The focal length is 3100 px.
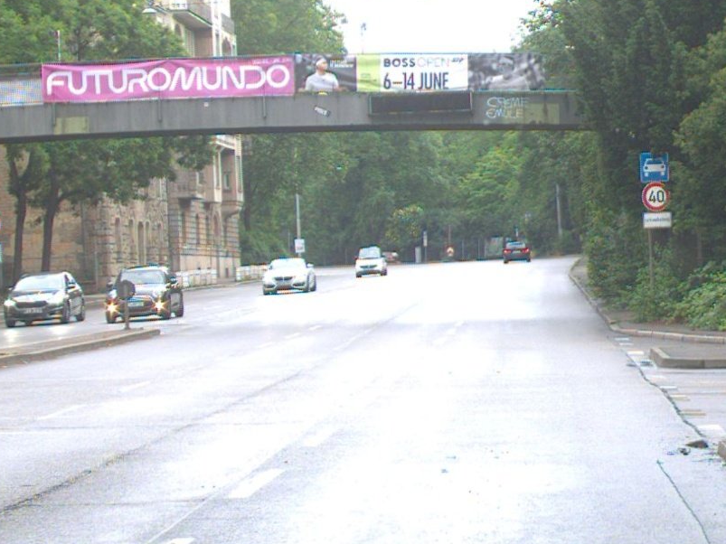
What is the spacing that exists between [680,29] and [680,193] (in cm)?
337

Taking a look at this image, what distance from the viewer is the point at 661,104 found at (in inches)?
2495

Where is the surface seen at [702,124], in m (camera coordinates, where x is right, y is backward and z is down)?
(6.88, -62.60, -2.98)

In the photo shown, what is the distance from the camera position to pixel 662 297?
227 feet

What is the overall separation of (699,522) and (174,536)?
117 inches

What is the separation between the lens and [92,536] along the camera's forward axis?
17494 mm

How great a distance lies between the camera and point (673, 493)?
1958 cm

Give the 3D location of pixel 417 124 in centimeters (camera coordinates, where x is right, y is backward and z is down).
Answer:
(134, -7656, -364)

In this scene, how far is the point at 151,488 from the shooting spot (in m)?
21.3

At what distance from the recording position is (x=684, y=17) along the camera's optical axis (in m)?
61.9

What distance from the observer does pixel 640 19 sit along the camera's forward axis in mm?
66042

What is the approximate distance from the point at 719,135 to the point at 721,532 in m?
44.4

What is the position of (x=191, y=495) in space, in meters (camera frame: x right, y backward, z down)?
(-1.13, -20.39, 1.46)

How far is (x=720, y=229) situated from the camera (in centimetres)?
6187

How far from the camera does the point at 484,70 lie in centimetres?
7474
